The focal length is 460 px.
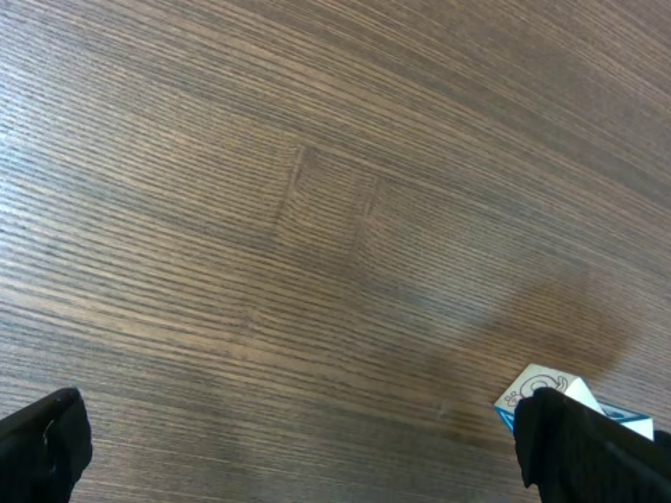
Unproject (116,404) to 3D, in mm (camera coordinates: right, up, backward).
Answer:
(-82, -57, -165)

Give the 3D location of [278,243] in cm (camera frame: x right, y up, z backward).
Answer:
(-2.4, 0.3, -19.0)

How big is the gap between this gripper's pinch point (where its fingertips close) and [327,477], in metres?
0.12

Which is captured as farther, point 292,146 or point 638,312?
point 638,312

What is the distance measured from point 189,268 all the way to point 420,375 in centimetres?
11.5

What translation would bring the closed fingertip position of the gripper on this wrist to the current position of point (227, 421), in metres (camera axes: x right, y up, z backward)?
(-0.037, -0.034, -0.085)

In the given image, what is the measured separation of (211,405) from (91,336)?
0.174 ft

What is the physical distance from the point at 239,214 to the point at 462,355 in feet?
0.41

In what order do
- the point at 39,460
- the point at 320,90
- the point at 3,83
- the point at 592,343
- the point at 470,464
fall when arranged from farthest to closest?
the point at 592,343
the point at 470,464
the point at 320,90
the point at 3,83
the point at 39,460

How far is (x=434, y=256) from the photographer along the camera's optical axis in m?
0.22

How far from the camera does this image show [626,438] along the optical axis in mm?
72

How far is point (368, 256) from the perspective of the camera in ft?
0.67

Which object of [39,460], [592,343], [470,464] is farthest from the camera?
[592,343]

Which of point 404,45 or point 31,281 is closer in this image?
point 31,281

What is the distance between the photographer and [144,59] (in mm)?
173

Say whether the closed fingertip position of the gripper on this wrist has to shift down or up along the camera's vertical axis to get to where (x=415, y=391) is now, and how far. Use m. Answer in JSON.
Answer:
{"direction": "down", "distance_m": 0.031}

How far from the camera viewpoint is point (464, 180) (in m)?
0.23

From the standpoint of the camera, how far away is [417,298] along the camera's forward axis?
0.21 metres

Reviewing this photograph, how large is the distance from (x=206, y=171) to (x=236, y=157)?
14 millimetres

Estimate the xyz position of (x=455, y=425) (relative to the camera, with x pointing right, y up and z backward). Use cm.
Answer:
(5.7, -8.3, -21.9)

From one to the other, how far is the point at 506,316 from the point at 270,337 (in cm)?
12.1

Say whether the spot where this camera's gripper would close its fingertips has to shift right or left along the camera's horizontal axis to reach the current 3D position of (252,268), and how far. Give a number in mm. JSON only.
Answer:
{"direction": "left", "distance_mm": 28}

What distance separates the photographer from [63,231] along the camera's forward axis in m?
0.16

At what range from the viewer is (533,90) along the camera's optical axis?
0.24 metres

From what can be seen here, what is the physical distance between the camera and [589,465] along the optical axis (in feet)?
0.25

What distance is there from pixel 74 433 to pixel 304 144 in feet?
0.46

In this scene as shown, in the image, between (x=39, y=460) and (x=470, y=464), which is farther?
(x=470, y=464)
